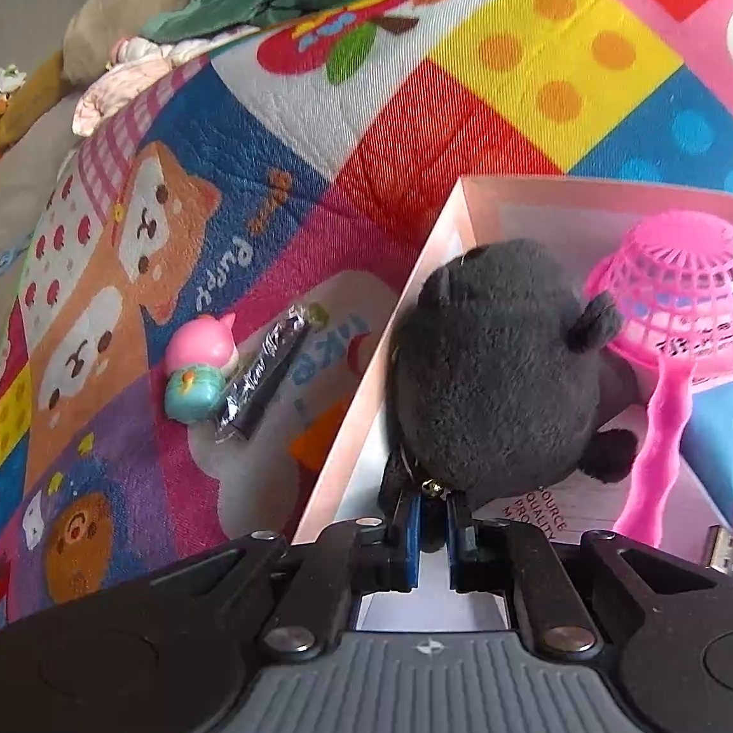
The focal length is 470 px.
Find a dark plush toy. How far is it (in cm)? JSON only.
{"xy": [495, 355], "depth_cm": 13.9}
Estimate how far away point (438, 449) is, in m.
0.147
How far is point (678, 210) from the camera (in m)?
0.169
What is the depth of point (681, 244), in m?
0.144
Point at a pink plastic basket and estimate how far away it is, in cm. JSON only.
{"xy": [700, 306], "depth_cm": 13.9}
